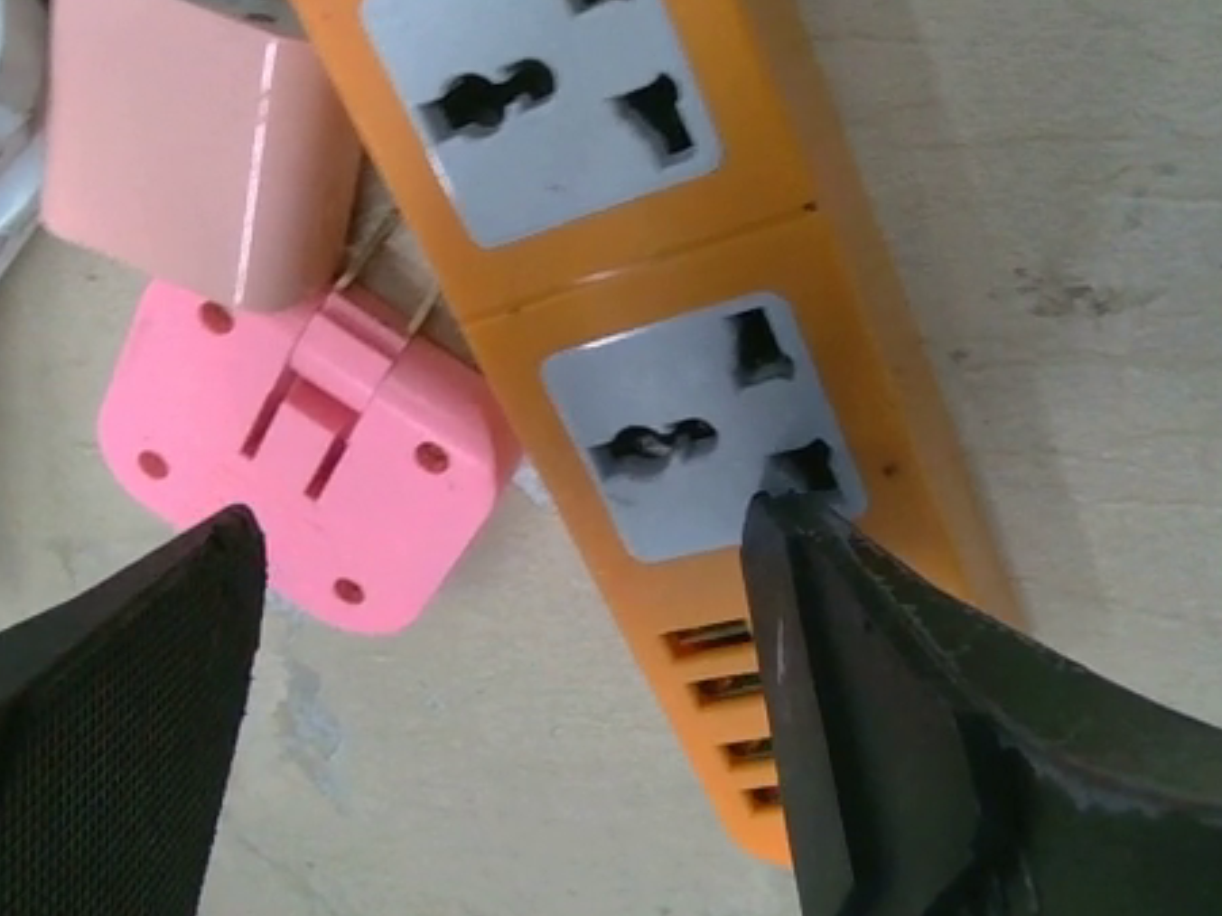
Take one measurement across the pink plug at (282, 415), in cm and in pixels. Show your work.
Physical size ≈ 6.3 cm
Endpoints: (137, 320), (470, 538)
Apparent size = √((470 − 137)² + (538 − 320)²) = 398 px
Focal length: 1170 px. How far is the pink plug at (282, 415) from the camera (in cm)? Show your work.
Distance from the camera = focal length × physical size / apparent size = 1170 × 6.3 / 398 = 18.5 cm
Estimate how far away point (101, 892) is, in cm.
9.5
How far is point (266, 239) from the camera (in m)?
0.16
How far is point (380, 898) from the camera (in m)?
0.27
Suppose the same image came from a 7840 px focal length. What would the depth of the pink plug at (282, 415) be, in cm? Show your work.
Distance from the camera = focal length × physical size / apparent size = 7840 × 6.3 / 398 = 124.1 cm
